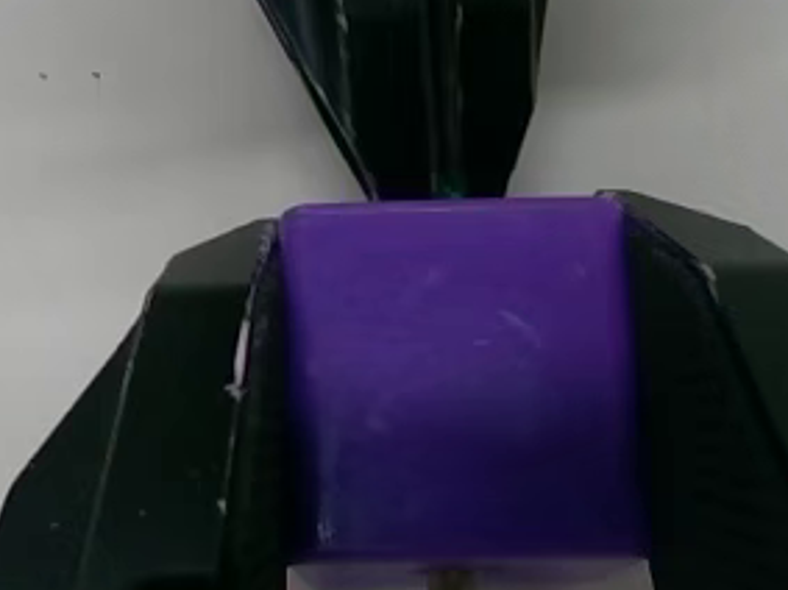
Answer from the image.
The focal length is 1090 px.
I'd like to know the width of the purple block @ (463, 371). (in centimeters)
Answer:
2.6 centimeters
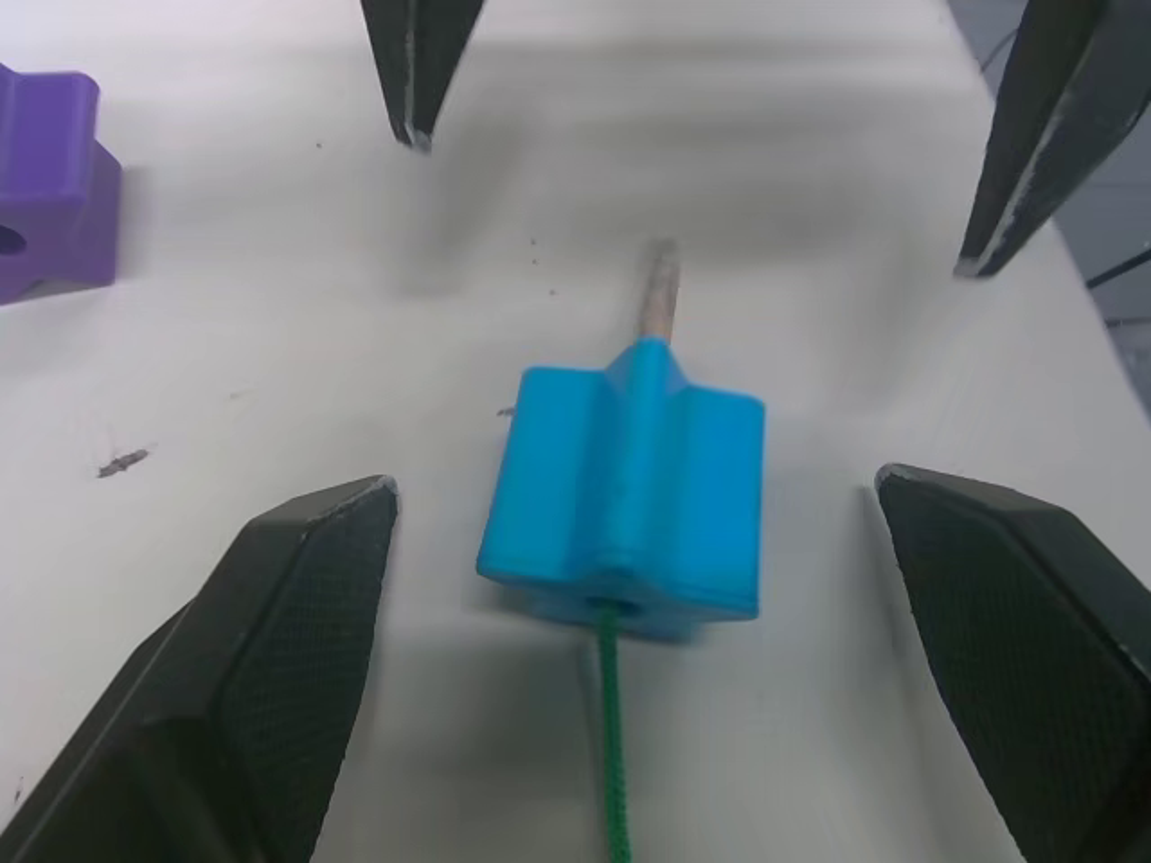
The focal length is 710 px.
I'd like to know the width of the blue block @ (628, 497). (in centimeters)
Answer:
3.2 centimeters
